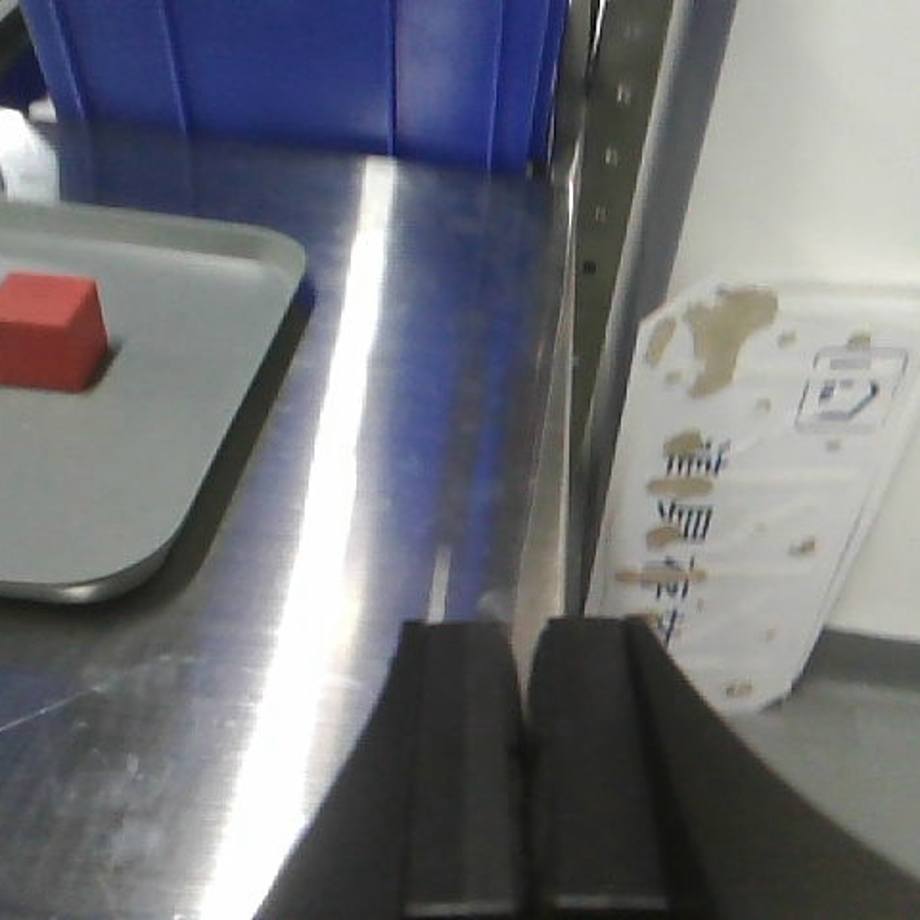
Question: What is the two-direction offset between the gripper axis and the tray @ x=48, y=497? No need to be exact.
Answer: Left by 0.17 meters and down by 0.07 meters.

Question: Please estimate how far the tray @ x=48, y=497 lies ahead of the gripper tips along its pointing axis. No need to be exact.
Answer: Approximately 0.20 meters.

